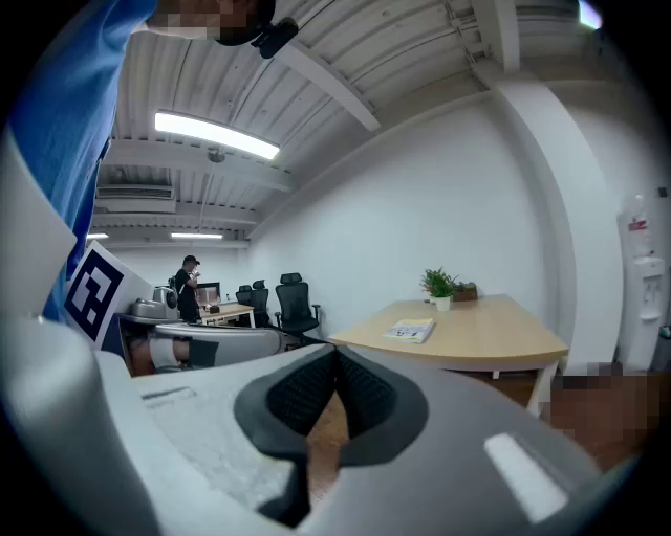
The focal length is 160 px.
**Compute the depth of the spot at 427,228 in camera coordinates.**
About 1.34 metres.

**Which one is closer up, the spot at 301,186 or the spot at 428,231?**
The spot at 428,231.

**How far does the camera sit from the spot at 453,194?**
About 1.16 metres.

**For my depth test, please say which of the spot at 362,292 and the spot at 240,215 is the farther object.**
The spot at 240,215.

